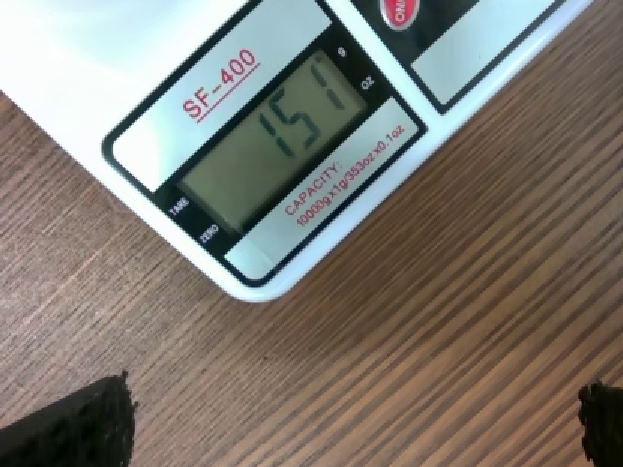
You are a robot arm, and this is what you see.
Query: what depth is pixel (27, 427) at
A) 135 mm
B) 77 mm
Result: B
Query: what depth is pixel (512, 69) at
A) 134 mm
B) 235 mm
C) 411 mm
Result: A
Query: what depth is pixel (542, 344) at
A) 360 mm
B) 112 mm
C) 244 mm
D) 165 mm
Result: D
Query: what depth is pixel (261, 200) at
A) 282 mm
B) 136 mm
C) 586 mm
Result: B
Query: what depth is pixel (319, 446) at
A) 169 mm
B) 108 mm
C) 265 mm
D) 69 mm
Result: A
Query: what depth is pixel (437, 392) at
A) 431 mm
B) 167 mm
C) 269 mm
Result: B
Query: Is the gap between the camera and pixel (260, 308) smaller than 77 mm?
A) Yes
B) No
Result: B
